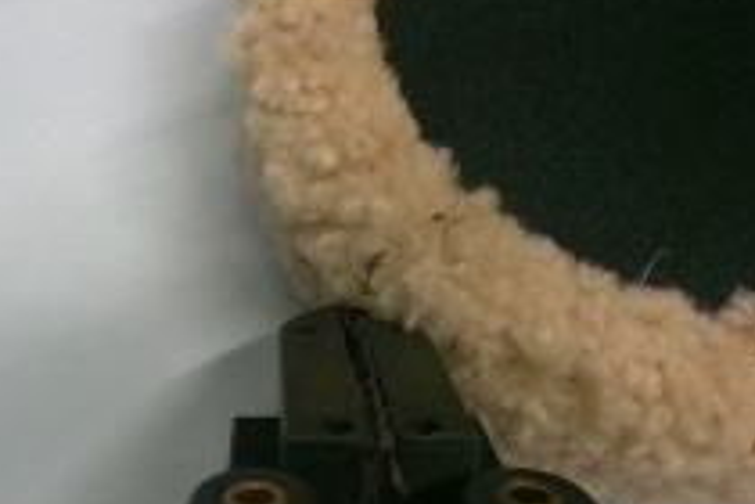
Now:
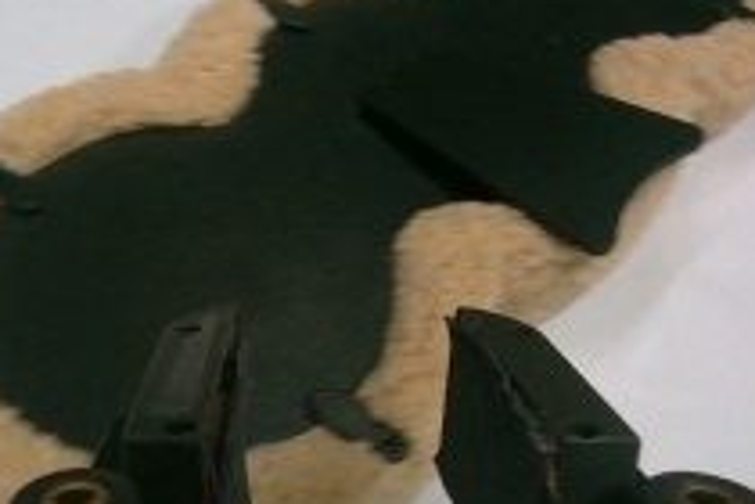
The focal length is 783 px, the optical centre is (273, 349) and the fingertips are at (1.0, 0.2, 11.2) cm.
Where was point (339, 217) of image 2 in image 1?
out of view
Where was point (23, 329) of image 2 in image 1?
[464, 88]
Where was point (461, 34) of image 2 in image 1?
out of view
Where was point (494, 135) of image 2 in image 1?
out of view
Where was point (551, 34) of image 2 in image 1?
out of view
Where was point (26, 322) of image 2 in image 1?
[468, 83]
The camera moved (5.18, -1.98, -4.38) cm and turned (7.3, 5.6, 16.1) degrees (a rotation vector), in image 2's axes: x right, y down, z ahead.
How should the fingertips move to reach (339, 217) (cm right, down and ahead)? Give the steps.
In image 1: out of view, so can't triangulate
Estimated depth ≈ 17.4 cm
Right of the camera = (x − centre x) × depth ÷ focal length = (339 − 273) × 17.4 ÷ 783 = 1.5 cm
Down from the camera = (y − centre y) × depth ÷ focal length = (217 − 349) × 17.4 ÷ 783 = -2.9 cm
Offset = (right, down, depth) − fingertips = (1.5, -2.9, 17.4) − (1.0, 0.2, 11.2) = (0.5, -3.1, 6.2) cm
Between the fingers? no
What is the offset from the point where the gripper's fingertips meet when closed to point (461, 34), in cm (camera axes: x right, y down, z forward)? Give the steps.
In image 1: out of view, so can't triangulate
Estimated depth ≈ 21.1 cm
Right of the camera = (x − centre x) × depth ÷ focal length = (461 − 273) × 21.1 ÷ 783 = 5.1 cm
Down from the camera = (y − centre y) × depth ÷ focal length = (34 − 349) × 21.1 ÷ 783 = -8.5 cm
Offset = (right, down, depth) − fingertips = (5.1, -8.5, 21.1) − (1.0, 0.2, 11.2) = (4.1, -8.7, 9.9) cm
Between the fingers? no
